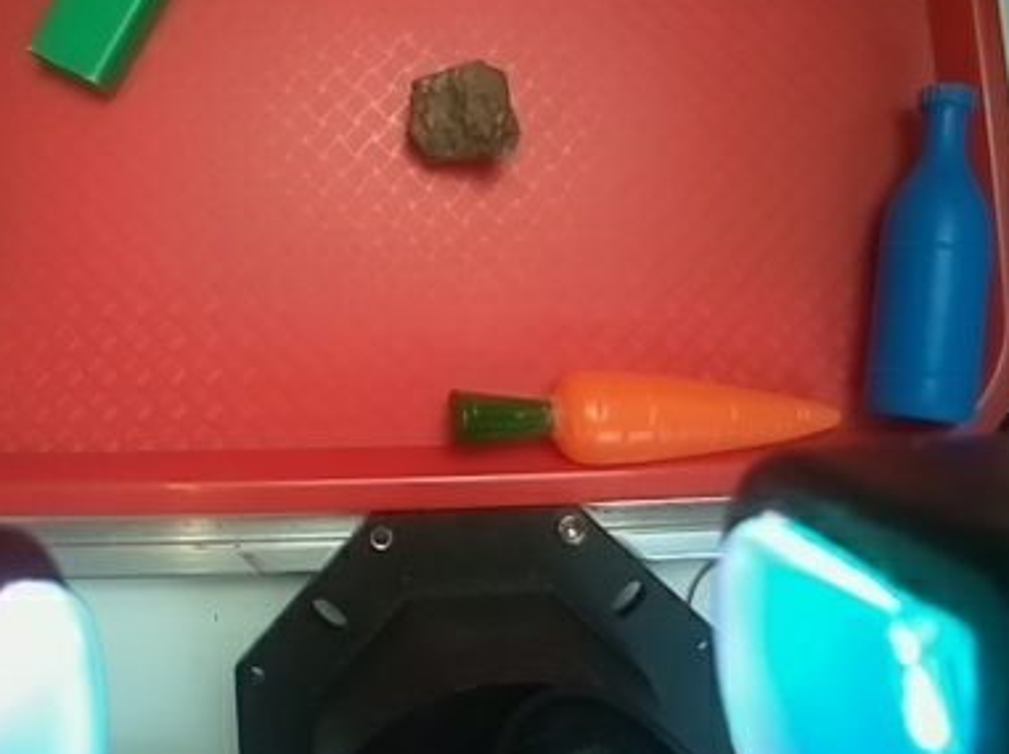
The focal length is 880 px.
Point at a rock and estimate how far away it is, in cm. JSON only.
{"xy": [462, 115], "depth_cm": 28.6}
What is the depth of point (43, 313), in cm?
29.0
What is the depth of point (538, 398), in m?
0.29
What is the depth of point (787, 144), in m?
0.30
